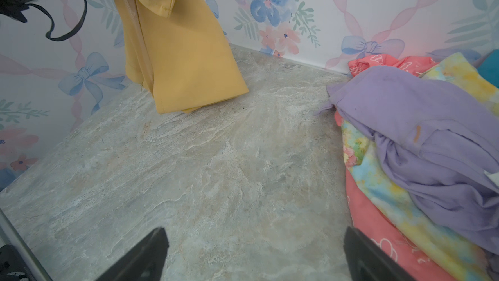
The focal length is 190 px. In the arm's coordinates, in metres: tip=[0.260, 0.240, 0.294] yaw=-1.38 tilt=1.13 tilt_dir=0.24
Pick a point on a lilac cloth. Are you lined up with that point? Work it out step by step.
Lilac cloth: pixel (441, 140)
Spot straight below the gripper: (270, 272)
Gap right in the picture ≈ 0.257 m
Gap up in the picture ≈ 0.135 m
Picture right, in the arm's axes = (cos(yaw), sin(yaw)) = (cos(-1.38), sin(-1.38)) = (0.190, -0.982)
Picture up, in the arm's axes = (-sin(yaw), cos(yaw)) = (0.982, 0.190)
Move = gap right · picture right + gap up · picture up = 0.257 · (0.190, -0.982) + 0.135 · (0.982, 0.190) = (0.181, -0.227) m
Goal = tip + move = (0.260, 0.240) + (0.181, -0.227) = (0.441, 0.013) m
Distance to move = √(0.181² + (-0.227)²) = 0.290 m
Lined up (within 0.02 m)? 0.290 ≥ 0.02, so no
